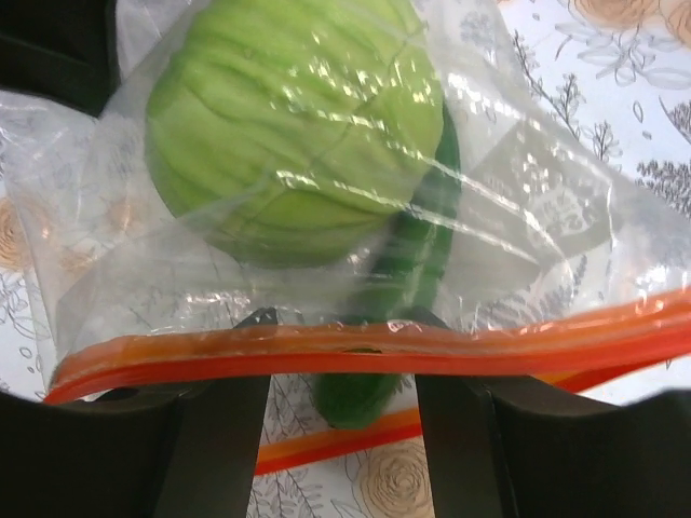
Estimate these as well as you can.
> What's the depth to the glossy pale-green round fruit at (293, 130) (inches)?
The camera is 5 in from the glossy pale-green round fruit at (293, 130).
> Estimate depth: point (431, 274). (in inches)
7 in.
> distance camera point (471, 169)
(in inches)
About 7 in from the camera.
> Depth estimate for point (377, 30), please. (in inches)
Depth: 5 in.
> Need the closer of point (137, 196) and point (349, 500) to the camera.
Point (349, 500), it seems.
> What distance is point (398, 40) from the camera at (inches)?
Depth: 5 in.
